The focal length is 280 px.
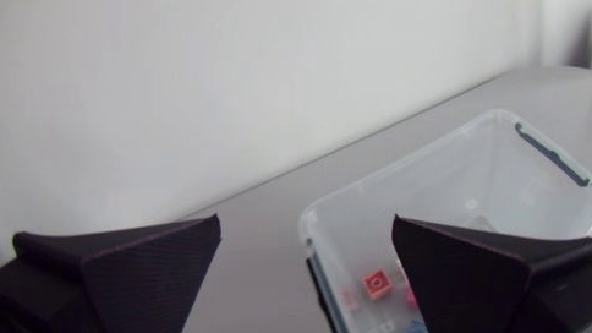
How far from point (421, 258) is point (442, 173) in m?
0.244

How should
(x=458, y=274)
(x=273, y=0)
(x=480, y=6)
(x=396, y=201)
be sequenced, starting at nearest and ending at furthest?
(x=458, y=274) < (x=396, y=201) < (x=273, y=0) < (x=480, y=6)

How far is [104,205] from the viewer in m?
0.548

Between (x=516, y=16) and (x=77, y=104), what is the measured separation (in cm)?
106.4

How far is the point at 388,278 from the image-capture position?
353 millimetres

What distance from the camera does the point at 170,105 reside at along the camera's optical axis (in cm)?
46.3

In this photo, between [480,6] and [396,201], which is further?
[480,6]

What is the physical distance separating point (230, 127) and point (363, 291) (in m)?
0.372

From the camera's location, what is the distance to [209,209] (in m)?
0.602

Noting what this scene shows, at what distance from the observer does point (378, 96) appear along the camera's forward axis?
1.811 feet

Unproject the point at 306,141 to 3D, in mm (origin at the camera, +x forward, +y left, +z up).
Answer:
(579, -22, 52)

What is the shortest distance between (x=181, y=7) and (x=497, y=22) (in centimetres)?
71.4

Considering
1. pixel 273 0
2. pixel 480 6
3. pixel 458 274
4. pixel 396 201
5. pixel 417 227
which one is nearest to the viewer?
pixel 458 274

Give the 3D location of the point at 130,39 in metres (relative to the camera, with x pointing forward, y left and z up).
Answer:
(0.372, 0.283, 0.209)

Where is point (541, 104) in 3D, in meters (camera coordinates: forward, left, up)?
(0.451, -0.577, 0.137)

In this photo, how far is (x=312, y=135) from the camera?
573 millimetres

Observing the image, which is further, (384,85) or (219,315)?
(384,85)

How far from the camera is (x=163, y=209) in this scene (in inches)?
23.52

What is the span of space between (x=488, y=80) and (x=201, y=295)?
2.781 ft

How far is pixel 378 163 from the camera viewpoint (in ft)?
1.725

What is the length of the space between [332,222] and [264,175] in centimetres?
34.5

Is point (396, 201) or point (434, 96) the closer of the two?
point (396, 201)

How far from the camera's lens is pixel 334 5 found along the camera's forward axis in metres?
0.422
